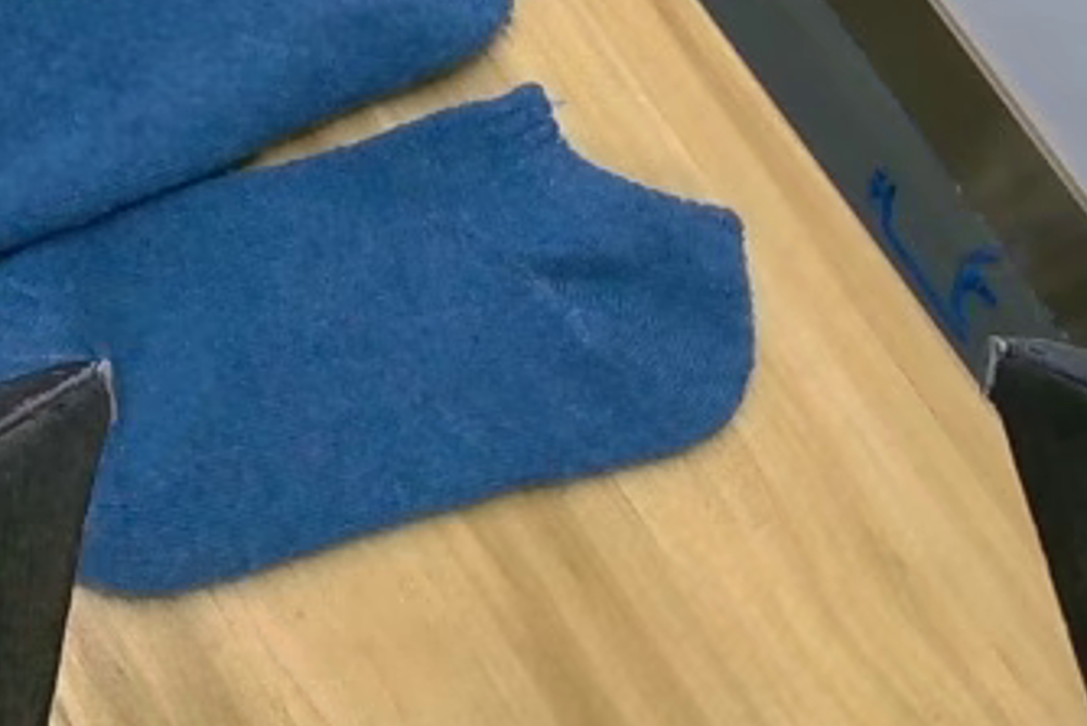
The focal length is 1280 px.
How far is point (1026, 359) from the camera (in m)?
0.098
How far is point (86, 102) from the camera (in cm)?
26.7
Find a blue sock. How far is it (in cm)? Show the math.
Location: (437, 314)
Edge pixels: (310, 161), (413, 514)
Apparent size = √((413 − 310)² + (514 − 161)²) = 368 px
Actual size ≈ 8.2 cm
Distance from the camera = focal length × actual size ÷ apparent size = 1280 × 8.2 ÷ 368 = 28.5 cm
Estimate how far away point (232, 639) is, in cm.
23.6
